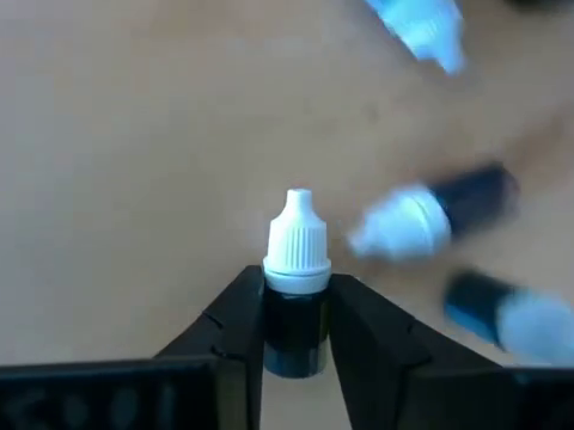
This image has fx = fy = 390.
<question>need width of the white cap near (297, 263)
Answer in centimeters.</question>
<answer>1.3 cm</answer>
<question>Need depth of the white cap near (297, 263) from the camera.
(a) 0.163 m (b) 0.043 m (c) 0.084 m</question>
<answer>c</answer>
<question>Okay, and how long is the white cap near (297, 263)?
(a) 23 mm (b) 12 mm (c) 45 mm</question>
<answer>a</answer>
